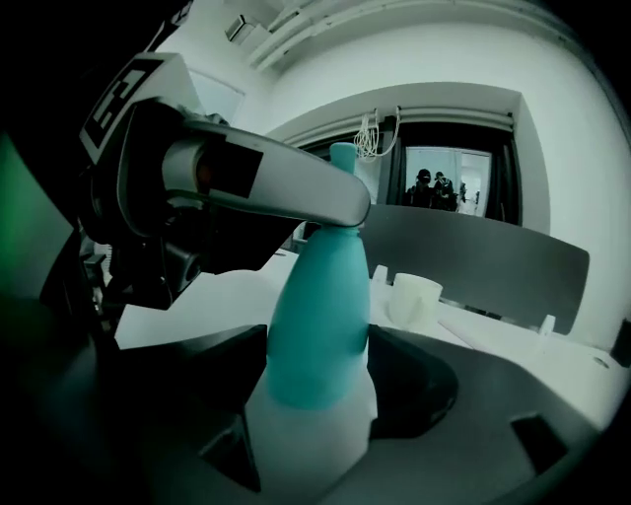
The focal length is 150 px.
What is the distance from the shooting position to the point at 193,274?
0.280ft

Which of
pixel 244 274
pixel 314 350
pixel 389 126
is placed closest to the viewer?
pixel 314 350

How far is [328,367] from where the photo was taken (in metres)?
0.067

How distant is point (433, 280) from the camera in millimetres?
350

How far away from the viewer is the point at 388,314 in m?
0.248

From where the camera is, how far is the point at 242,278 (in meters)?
0.319

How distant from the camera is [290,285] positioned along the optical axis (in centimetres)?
7.8

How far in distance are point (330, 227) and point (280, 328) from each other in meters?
0.062

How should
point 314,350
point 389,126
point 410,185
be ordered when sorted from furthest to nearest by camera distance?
1. point 410,185
2. point 389,126
3. point 314,350

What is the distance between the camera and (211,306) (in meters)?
0.190

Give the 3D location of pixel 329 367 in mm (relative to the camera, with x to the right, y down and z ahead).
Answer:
(7, 60, 67)

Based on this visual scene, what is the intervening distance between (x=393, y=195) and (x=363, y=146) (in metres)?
0.355

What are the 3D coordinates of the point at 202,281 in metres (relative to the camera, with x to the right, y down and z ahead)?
(-0.231, 0.057, 0.258)

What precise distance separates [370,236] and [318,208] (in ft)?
1.488

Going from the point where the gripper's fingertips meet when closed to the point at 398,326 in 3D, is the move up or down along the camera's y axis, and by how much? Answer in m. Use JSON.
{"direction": "down", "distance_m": 0.068}

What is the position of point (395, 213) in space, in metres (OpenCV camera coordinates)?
(0.244, -0.123, 0.417)

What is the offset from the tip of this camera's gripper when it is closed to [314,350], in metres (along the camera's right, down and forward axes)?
(0.006, -0.004, -0.039)

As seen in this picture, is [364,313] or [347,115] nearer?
[364,313]

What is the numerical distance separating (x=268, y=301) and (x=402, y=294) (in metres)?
0.221

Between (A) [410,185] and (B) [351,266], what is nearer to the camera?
(B) [351,266]

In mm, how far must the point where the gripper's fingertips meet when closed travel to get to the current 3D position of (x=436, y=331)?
253

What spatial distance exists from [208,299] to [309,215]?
0.785 ft

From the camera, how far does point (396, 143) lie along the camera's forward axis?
0.736 metres

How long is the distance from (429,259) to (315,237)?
1.371 ft

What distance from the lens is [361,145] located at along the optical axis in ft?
2.541

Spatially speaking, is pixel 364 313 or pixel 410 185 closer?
pixel 364 313

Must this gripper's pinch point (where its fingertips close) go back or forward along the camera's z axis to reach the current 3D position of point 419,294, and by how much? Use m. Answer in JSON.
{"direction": "forward", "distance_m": 0.080}
